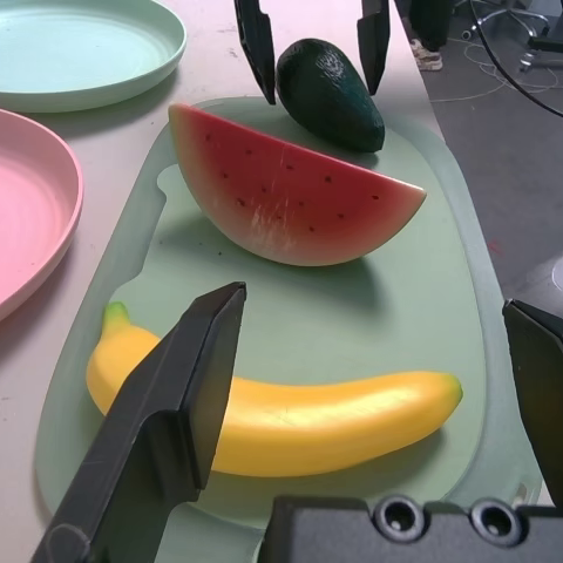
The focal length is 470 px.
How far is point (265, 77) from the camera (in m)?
0.309
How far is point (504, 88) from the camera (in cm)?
219.4
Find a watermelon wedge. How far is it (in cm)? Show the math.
Location: (298, 205)
Edges: (179, 164), (388, 239)
Apparent size = √((388 − 179)² + (239 − 164)²) = 222 px
True size ≈ 11.6 cm
Depth = focal length × true size ÷ apparent size = 470 × 11.6 ÷ 222 = 24.6 cm
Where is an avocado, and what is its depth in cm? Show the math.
Location: (321, 90)
Edges: (291, 45), (362, 151)
Apparent size = √((362 − 291)² + (151 − 45)²) = 128 px
True size ≈ 8.7 cm
Depth = focal length × true size ÷ apparent size = 470 × 8.7 ÷ 128 = 31.9 cm
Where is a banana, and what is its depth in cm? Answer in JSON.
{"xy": [283, 431], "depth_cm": 17.3}
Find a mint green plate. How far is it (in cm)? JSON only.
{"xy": [35, 55], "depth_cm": 35.9}
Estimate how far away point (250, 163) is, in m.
0.231
